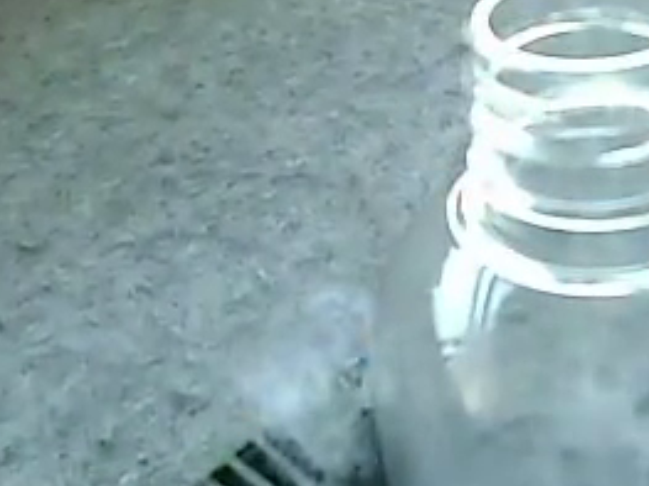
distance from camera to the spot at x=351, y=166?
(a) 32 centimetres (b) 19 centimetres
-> a
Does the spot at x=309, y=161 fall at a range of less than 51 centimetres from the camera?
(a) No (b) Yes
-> b
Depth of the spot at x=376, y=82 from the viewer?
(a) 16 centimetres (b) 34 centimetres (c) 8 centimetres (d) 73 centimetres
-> b
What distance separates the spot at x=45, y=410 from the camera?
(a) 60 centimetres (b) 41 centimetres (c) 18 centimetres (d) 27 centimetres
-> d
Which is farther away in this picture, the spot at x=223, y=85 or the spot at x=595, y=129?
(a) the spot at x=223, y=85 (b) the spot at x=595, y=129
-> a
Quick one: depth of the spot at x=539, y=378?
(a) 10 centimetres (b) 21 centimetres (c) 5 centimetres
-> a
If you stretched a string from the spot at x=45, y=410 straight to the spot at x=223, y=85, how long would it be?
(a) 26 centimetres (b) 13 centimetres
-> b
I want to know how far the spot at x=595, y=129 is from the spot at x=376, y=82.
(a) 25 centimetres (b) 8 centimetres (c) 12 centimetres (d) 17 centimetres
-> a
